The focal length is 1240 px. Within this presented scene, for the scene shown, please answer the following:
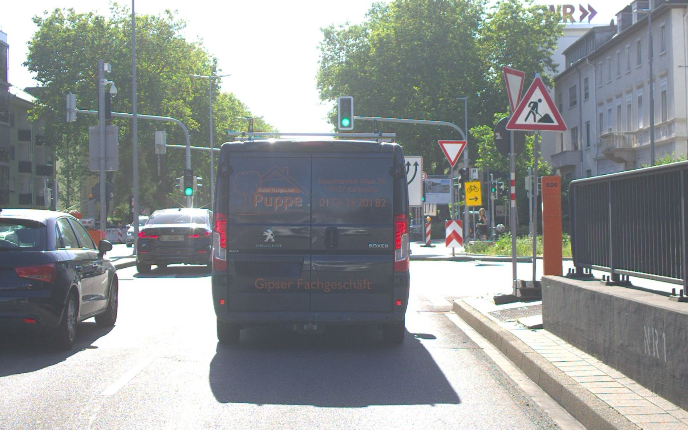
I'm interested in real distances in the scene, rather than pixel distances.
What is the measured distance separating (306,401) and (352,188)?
3.18 m

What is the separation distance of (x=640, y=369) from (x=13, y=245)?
593 centimetres

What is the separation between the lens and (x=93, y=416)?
8.87m

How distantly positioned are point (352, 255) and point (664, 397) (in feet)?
14.1

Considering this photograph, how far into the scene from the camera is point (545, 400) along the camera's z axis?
31.9 ft

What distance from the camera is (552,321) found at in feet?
44.5

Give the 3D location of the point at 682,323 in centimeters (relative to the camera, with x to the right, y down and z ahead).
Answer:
(223, 71, 822)

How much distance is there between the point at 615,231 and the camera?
11769mm

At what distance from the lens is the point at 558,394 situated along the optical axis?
32.4 feet

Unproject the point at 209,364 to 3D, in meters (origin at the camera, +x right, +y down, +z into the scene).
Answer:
(-1.28, 1.41, 11.81)

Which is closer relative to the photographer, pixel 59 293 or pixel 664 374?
pixel 664 374

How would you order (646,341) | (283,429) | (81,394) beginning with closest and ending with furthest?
(283,429) → (646,341) → (81,394)

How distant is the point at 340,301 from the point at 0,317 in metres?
3.25

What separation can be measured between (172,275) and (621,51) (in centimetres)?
5456

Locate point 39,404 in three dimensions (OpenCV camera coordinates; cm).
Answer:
(-229, 141, 937)

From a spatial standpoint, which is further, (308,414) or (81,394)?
(81,394)

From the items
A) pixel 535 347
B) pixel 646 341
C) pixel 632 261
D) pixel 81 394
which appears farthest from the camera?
pixel 535 347

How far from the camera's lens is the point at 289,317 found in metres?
12.3

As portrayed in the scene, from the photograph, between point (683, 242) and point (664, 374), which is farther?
point (683, 242)

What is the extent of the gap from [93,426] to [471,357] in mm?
4792

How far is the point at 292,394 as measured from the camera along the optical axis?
10.0 meters

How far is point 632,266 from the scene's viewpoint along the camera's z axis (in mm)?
11108

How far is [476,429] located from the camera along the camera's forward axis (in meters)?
8.52
